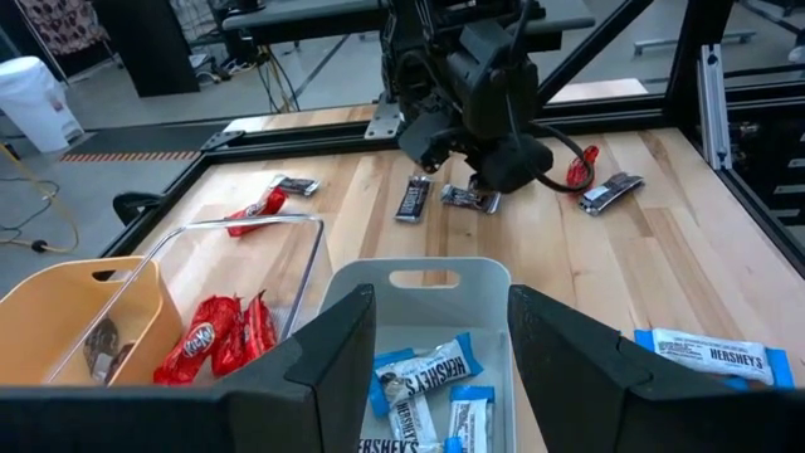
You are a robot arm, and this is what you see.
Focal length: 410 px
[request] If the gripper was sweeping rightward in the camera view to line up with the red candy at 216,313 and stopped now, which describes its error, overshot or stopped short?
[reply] overshot
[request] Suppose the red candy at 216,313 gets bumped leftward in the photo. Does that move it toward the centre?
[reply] no
